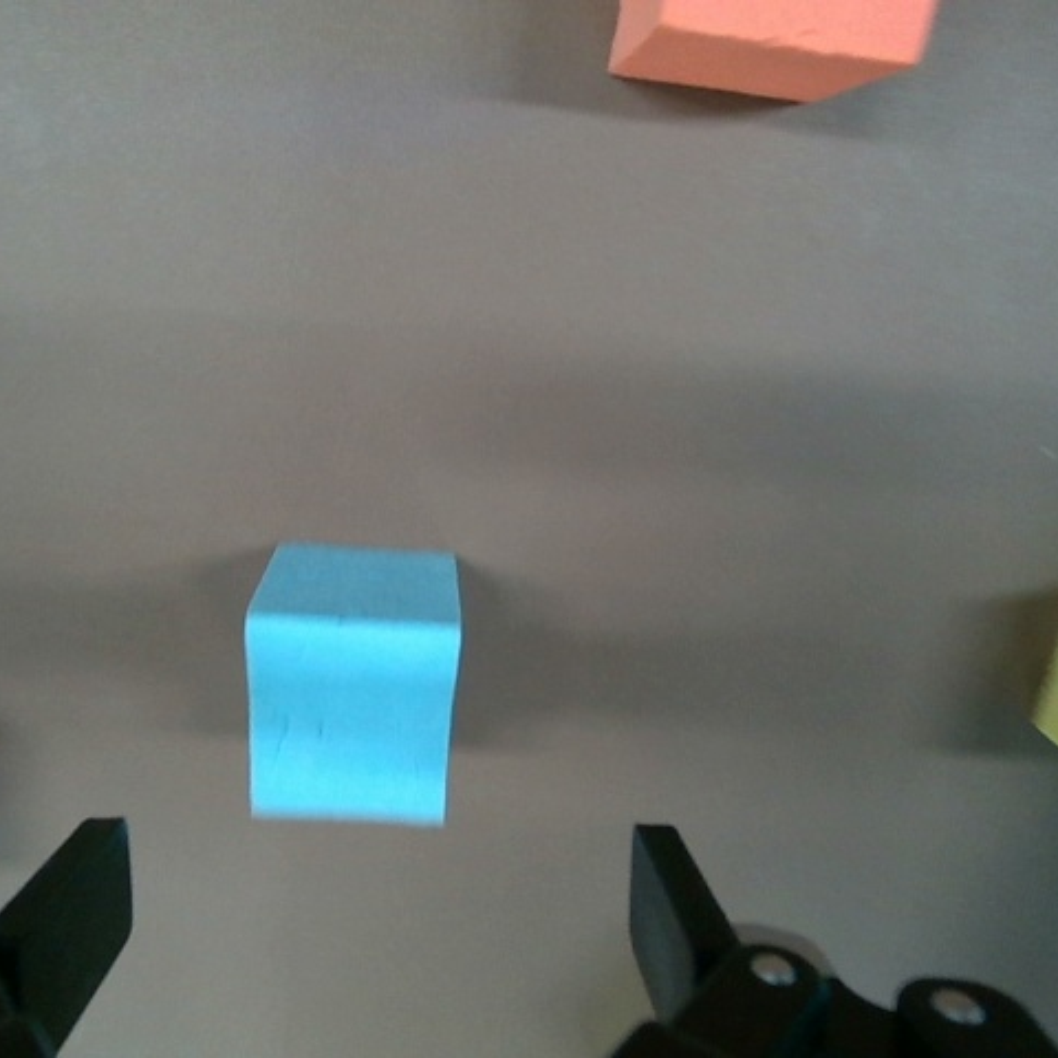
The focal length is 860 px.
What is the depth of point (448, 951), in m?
0.341
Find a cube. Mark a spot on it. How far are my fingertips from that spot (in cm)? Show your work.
Where the fingertips would meet: pixel (387, 843), depth ≈ 16.4 cm
Cube: pixel (353, 684), depth ≈ 23.5 cm
Forward = object depth - fingertip depth = 23.5 - 16.4 = 7.1 cm
Right of the fingertips ≈ -1.4 cm
Down from the fingertips ≈ -1.8 cm
Straight-line distance = √(forward² + right² + down²) = √(7.1² + (-1.4)² + (-1.8)²) = 7.5 cm
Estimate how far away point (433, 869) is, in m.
0.328
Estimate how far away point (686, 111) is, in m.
0.243
